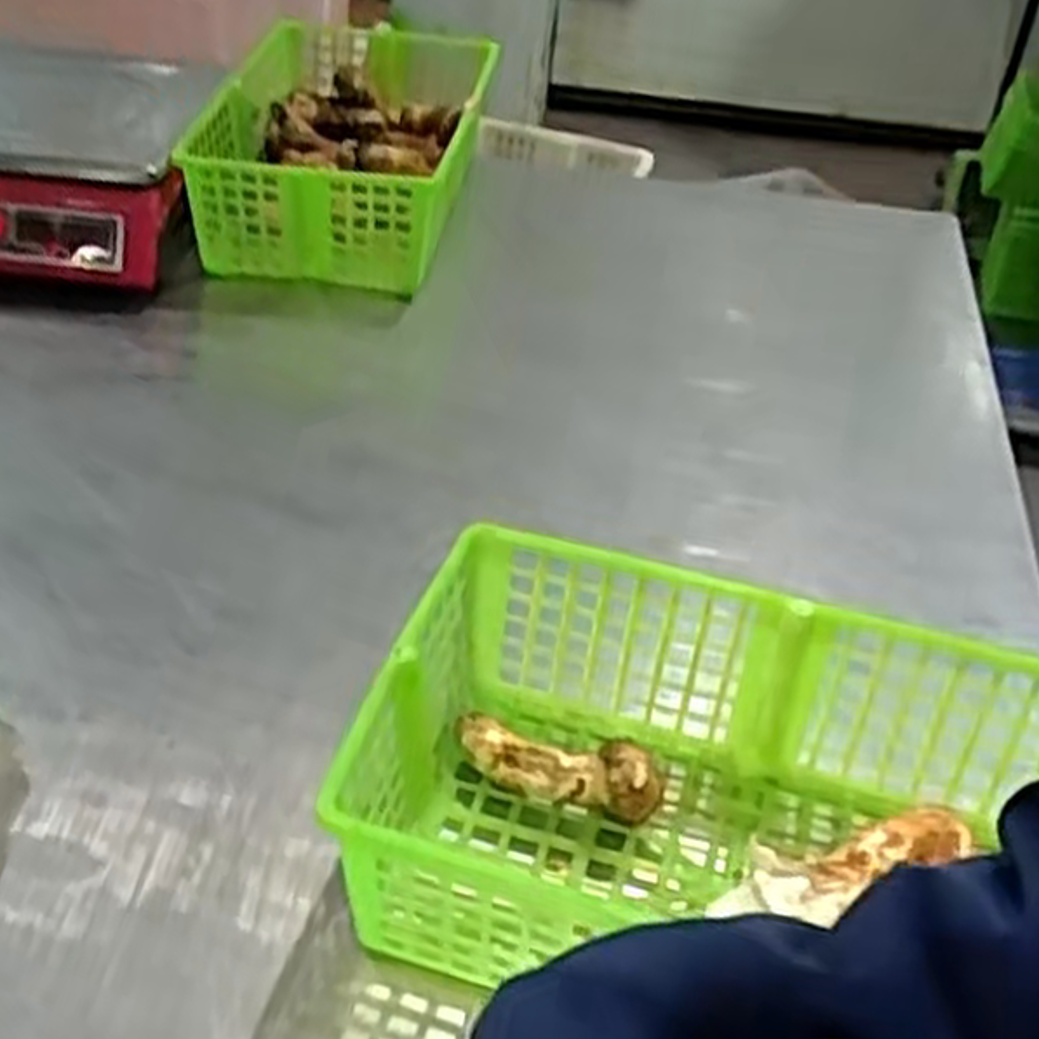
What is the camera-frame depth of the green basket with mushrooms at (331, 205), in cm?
123.4
